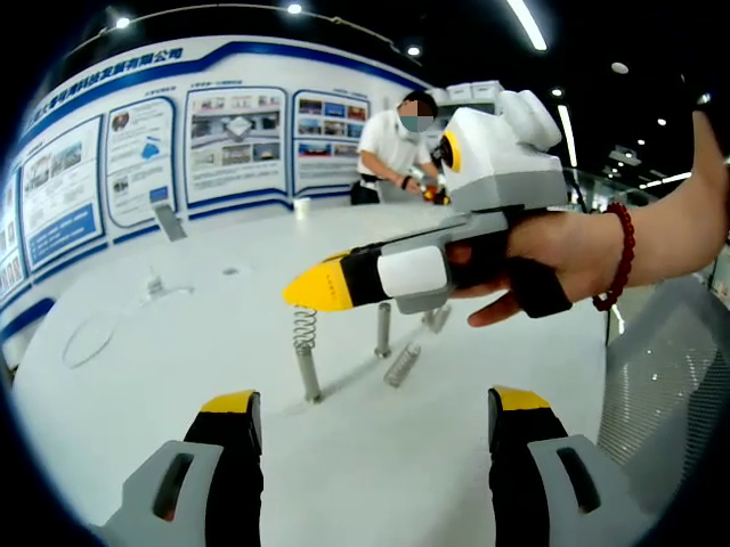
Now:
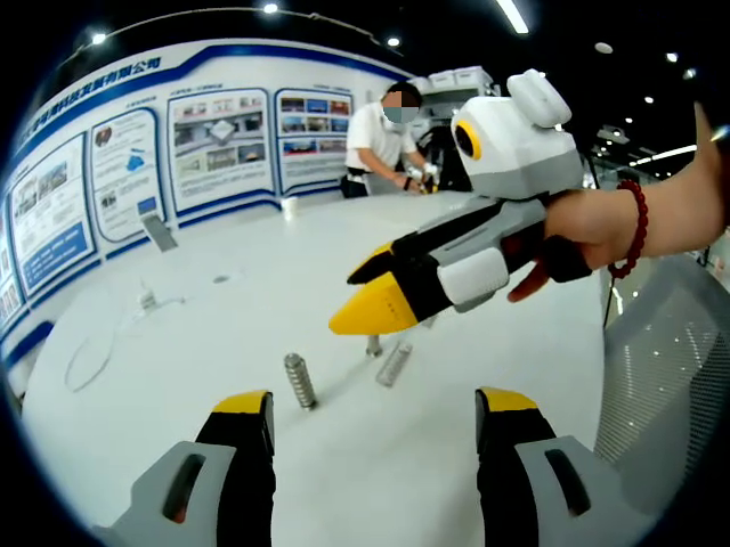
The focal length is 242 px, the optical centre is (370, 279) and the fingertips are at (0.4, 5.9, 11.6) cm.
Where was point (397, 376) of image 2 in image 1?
[404, 377]
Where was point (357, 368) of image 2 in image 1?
[365, 366]
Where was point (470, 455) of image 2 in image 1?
[472, 458]
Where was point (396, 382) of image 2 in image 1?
[403, 382]
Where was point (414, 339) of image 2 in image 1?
[422, 342]
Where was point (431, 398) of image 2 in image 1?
[438, 400]
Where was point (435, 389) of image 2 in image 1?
[442, 392]
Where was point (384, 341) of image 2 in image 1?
[393, 343]
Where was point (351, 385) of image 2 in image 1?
[358, 382]
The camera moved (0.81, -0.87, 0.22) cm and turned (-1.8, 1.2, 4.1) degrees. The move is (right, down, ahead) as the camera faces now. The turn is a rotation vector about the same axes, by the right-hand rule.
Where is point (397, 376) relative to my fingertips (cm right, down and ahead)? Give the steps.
In image 1: (404, 377)
Lens distortion: too large to triangulate
Depth by eye ~ 21.0 cm
Right of the camera ~ 2.5 cm
Down from the camera ~ 9.0 cm
Offset = (right, down, depth) - fingertips = (2.5, 9.0, 21.0) - (0.4, 5.9, 11.6) = (2.1, 3.1, 9.4) cm
Between the fingers? no
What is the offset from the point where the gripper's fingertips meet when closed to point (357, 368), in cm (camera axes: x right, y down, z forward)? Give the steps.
In image 1: (365, 366)
Lens distortion: small
Corrected for the turn = (365, 366) rotated by (1.8, -1.2, -4.1) degrees = (366, 358)
Parallax in y = 358 - 368 = -10 px
Pixels from centre = 358 - 279 = 79 px
Depth = (focal length * move down - pixels from centre * move ahead) / parallax = (242 * (-0.87) - 79 * 0.22) / (-10) = (-210.54 - 17.38) / (-10) = -227.92 / (-10) = 22.8 cm
Right of the camera ~ -1.3 cm
Down from the camera ~ 8.9 cm
Offset = (right, down, depth) - fingertips = (-1.3, 8.9, 22.8) - (0.4, 5.9, 11.6) = (-1.7, 3.0, 11.2) cm
Between the fingers? no
